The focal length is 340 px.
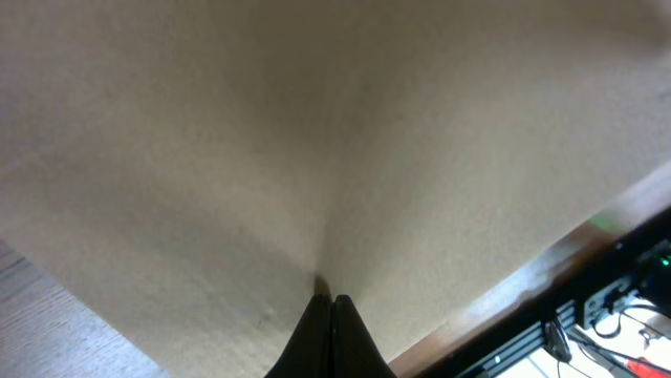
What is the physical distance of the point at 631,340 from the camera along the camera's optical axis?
41.0 cm

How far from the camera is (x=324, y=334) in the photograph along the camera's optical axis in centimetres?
7.1

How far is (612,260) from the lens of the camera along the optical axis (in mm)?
390

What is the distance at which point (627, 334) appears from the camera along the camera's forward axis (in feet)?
1.347

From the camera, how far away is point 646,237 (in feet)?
1.299

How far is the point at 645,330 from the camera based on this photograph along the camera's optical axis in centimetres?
40.4

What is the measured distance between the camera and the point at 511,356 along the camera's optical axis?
397mm

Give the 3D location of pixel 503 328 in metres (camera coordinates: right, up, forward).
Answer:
(0.190, -0.157, 0.385)

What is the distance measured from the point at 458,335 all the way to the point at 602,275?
18.4 cm

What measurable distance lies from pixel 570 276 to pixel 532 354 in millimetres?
108

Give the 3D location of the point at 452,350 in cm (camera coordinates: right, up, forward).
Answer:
(12.7, -17.6, 37.3)

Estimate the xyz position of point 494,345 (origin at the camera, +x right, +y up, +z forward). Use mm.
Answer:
(177, -176, 381)

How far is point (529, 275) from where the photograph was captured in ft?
1.174

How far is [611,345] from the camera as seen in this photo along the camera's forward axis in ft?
1.352
